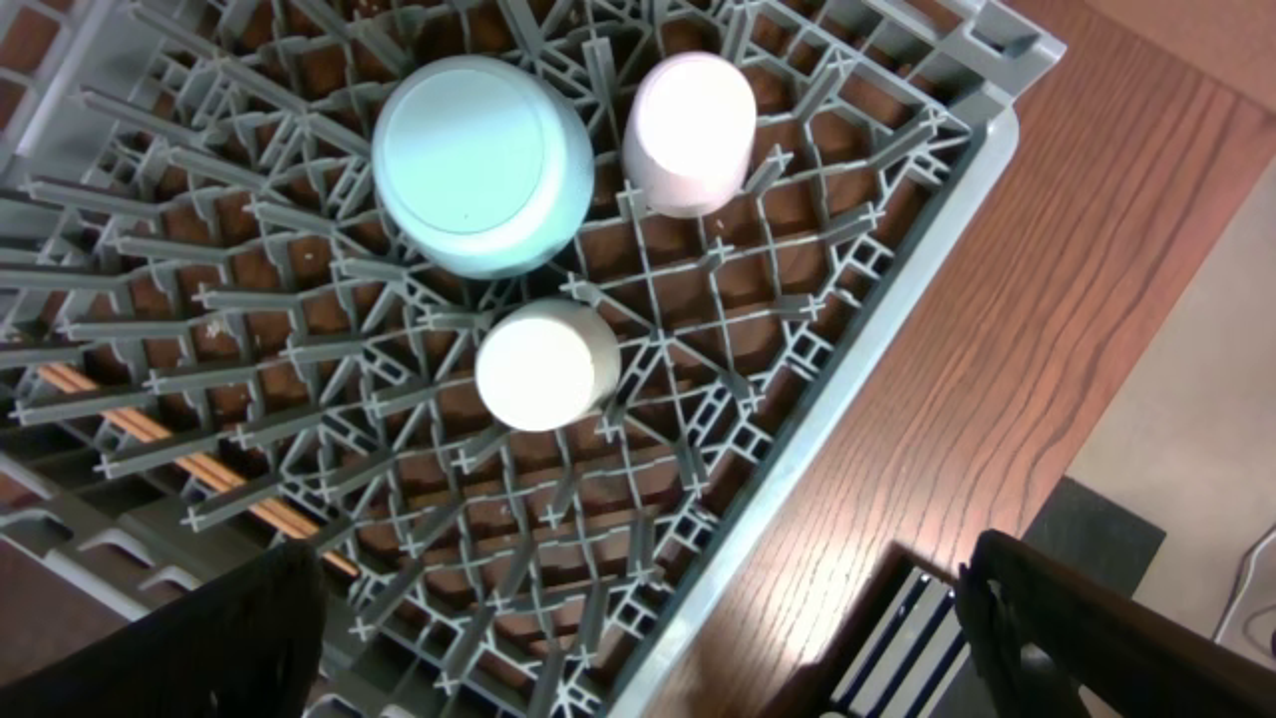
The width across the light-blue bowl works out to 11.2 cm.
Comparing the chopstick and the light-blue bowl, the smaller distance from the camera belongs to the light-blue bowl.
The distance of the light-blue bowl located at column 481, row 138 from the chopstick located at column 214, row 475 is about 28.4 cm.
